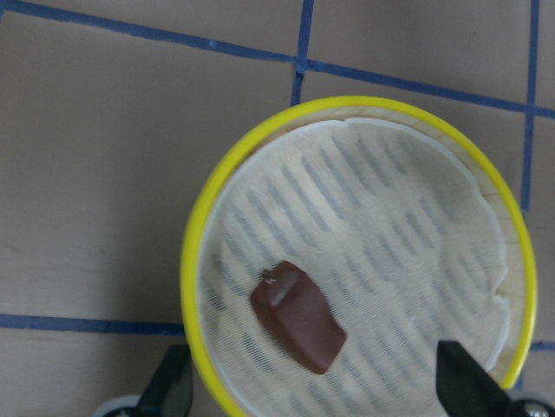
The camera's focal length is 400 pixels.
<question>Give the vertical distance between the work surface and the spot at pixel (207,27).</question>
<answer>Relative to the work surface, the height of the spot at pixel (207,27) is 0 mm.</answer>
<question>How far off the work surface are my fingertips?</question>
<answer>The tool tip's height over the work surface is 185 mm.</answer>
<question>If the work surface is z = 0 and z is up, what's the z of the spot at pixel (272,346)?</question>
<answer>Measured up from the work surface, the spot at pixel (272,346) is at 88 mm.</answer>
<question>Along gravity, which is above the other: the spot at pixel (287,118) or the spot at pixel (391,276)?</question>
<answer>Of the spot at pixel (287,118) and the spot at pixel (391,276), the spot at pixel (287,118) is higher.</answer>
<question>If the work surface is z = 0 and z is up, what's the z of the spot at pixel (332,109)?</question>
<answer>Relative to the work surface, the height of the spot at pixel (332,109) is 111 mm.</answer>
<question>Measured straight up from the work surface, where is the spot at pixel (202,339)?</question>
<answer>Relative to the work surface, the height of the spot at pixel (202,339) is 102 mm.</answer>
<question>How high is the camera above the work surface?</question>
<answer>The camera is 342 mm above the work surface.</answer>
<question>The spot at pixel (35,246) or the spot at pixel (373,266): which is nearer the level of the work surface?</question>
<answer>The one that's lower is the spot at pixel (35,246).</answer>
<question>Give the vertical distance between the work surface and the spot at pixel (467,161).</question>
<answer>The spot at pixel (467,161) is 113 mm above the work surface.</answer>
